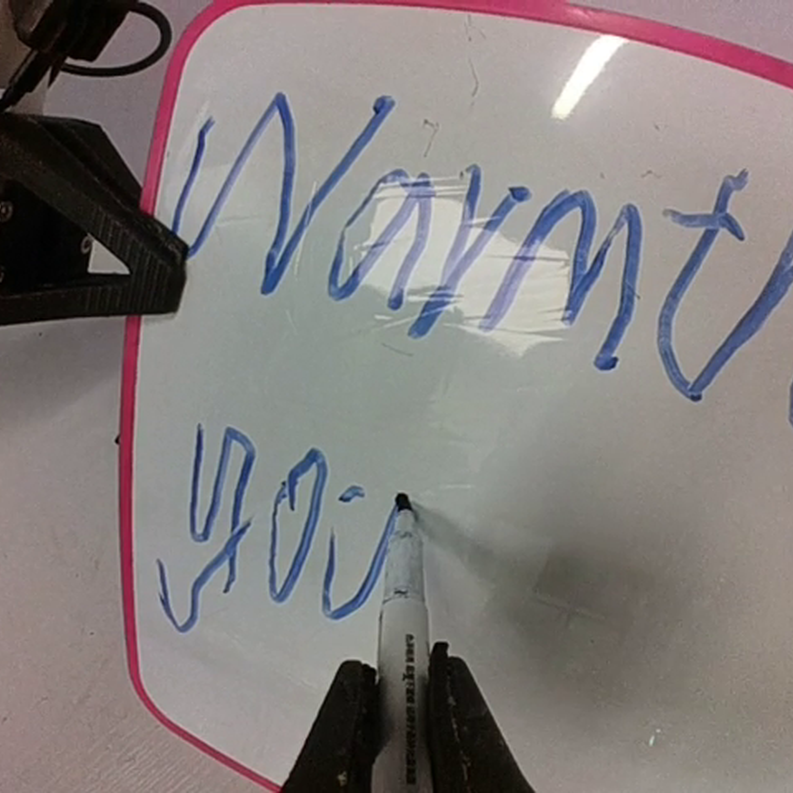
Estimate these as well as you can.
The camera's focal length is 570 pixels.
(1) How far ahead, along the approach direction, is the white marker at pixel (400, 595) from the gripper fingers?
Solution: 19 millimeters
